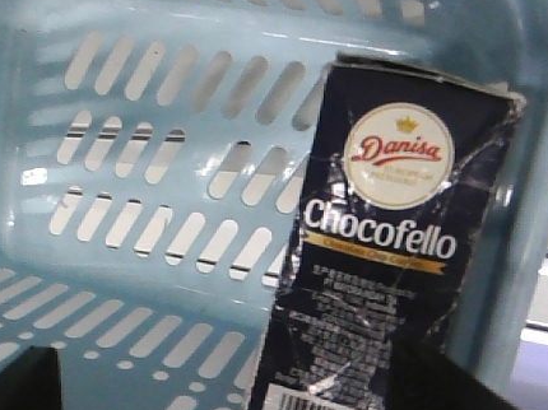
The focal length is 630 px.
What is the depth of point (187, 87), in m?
0.299
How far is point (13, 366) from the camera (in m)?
0.102
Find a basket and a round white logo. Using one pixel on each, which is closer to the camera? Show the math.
Basket: at (63, 135), depth ≈ 33.2 cm
Round white logo: at (386, 133), depth ≈ 12.3 cm
Depths: 12.3 < 33.2
Closer to the camera: round white logo
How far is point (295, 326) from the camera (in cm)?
14.0
